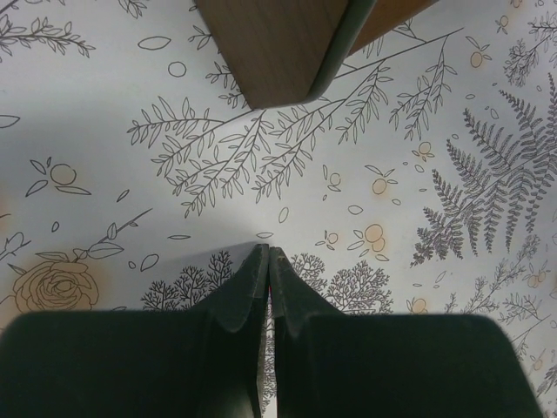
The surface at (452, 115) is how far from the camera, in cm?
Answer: About 18.1 cm.
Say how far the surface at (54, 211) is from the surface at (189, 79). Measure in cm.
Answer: About 6.8 cm.
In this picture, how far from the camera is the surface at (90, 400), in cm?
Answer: About 2.9 cm.
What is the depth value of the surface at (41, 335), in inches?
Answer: About 1.3 in.
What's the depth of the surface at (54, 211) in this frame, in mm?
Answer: About 119 mm.
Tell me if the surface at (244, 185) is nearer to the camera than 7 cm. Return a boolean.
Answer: False
